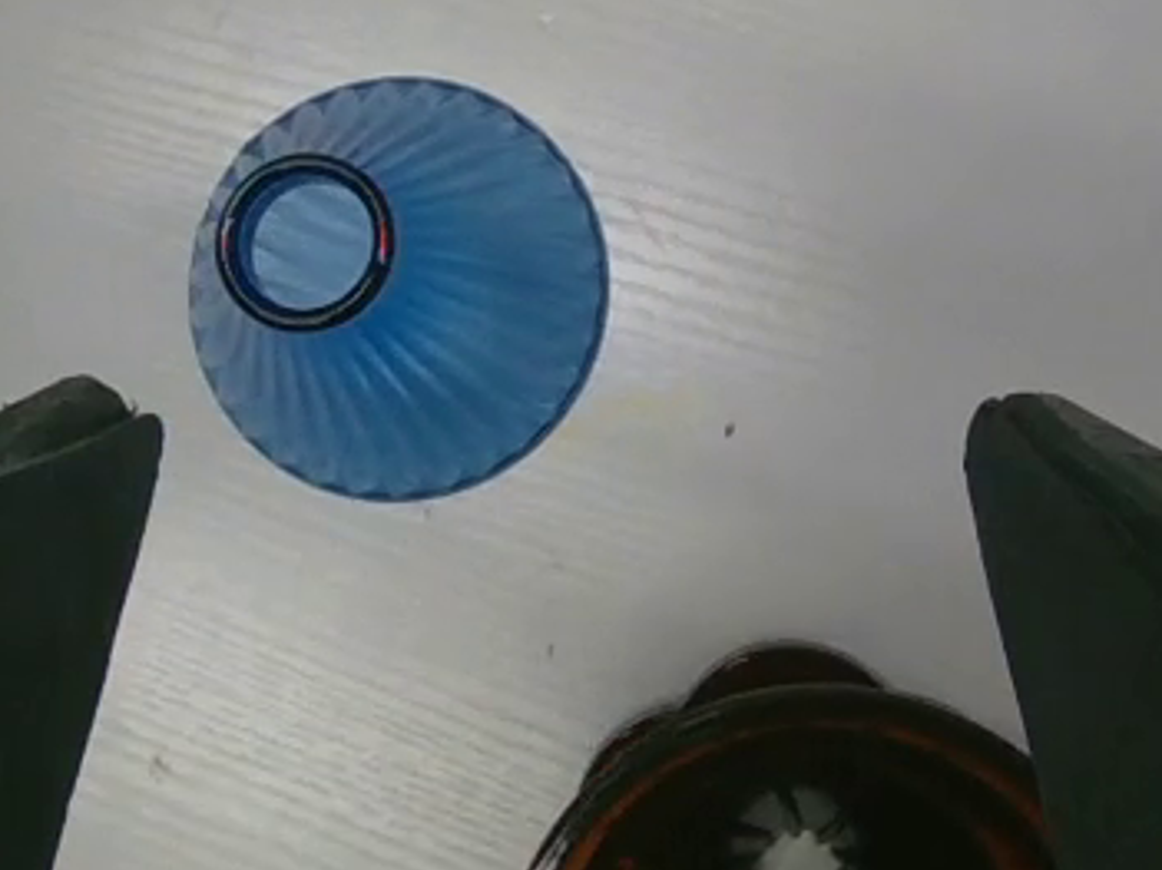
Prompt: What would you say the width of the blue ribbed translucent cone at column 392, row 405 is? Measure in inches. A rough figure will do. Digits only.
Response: 4

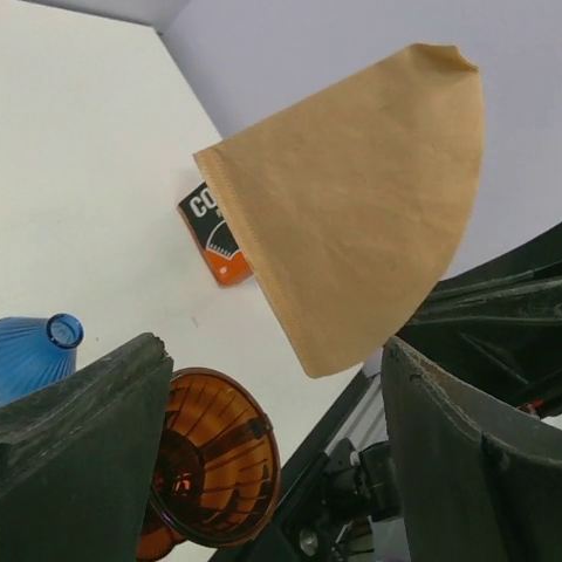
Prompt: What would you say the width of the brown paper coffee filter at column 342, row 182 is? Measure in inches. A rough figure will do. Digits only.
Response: 4

